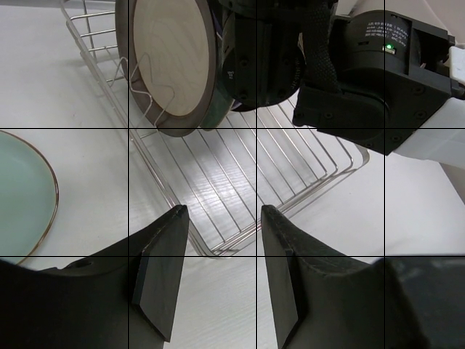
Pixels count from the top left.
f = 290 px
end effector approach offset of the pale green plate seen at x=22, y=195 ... 120 mm.
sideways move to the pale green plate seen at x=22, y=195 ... Left 253 mm.
